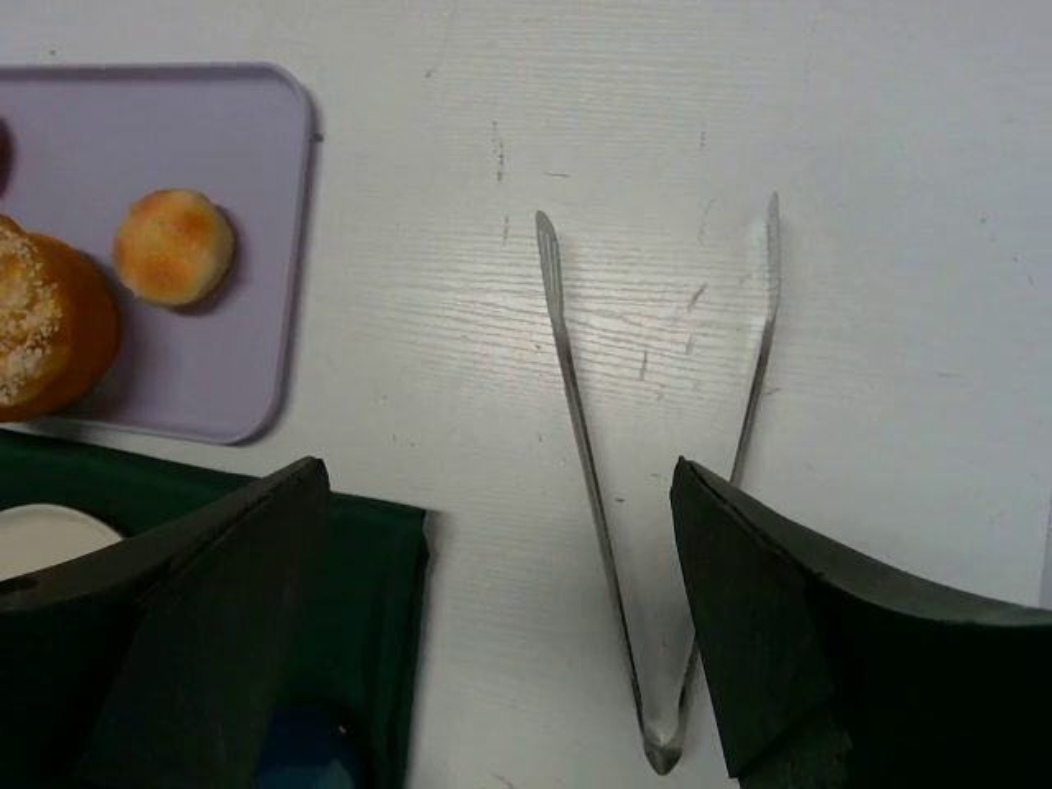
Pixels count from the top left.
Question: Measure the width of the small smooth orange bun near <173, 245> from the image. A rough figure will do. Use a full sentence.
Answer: For the small smooth orange bun near <173, 245>, the width is 66 millimetres.

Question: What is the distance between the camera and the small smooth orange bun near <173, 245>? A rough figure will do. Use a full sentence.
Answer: From the viewpoint of this photo, the small smooth orange bun near <173, 245> is 344 millimetres away.

